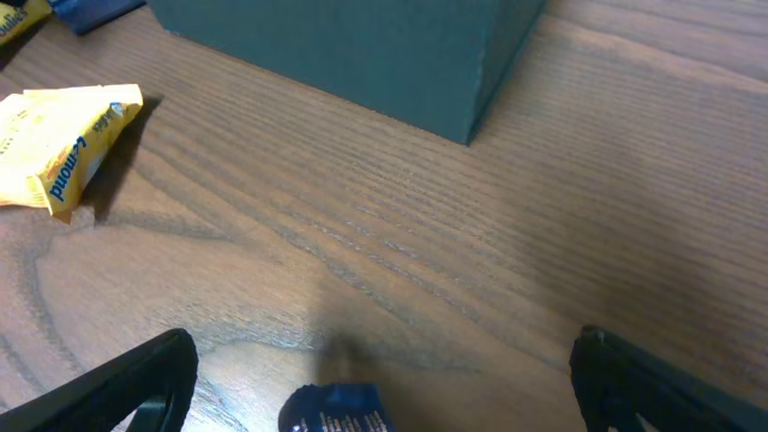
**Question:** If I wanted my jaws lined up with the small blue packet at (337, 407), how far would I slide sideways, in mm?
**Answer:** Left: 13 mm

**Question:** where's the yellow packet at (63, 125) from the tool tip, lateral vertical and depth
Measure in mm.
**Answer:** Left: 145 mm, up: 35 mm, forward: 103 mm

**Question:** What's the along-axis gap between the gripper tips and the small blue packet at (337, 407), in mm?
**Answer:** About 12 mm

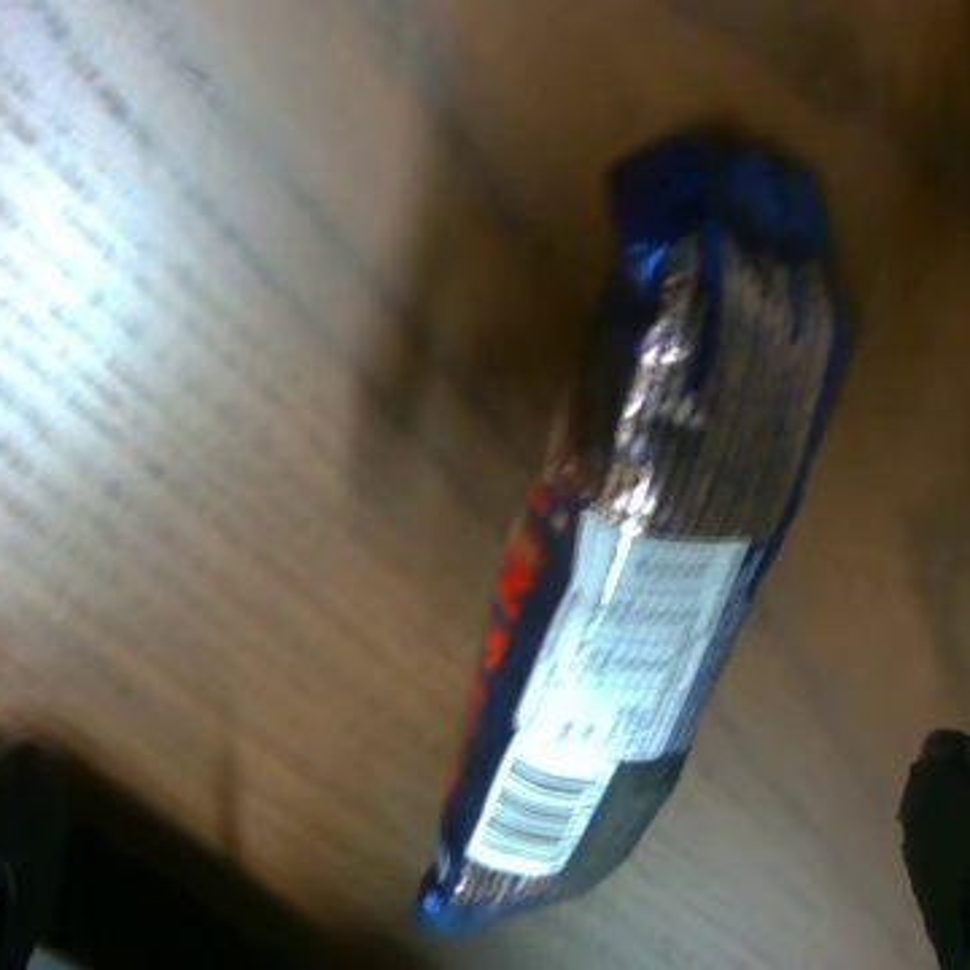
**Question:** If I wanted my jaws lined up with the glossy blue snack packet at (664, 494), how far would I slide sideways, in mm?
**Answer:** Right: 25 mm

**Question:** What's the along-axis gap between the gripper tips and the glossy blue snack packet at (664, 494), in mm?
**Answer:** About 32 mm

